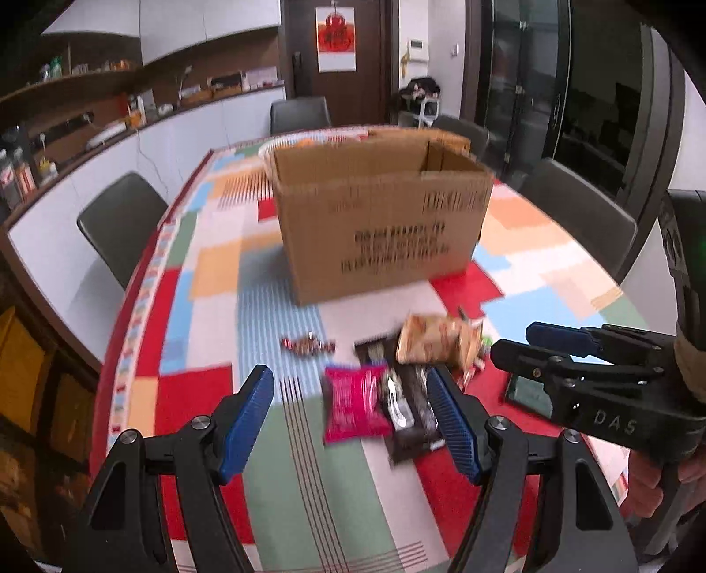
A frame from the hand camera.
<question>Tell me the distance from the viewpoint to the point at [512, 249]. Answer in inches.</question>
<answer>15.7 inches</answer>
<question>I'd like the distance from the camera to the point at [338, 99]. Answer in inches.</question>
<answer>76.8 inches</answer>
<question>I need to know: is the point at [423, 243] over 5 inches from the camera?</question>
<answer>Yes</answer>
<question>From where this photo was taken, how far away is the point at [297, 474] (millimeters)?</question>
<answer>192 millimeters</answer>
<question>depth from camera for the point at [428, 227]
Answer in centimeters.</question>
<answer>27.5 centimeters</answer>
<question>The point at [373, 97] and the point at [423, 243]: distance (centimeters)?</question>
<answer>249.9 centimeters</answer>
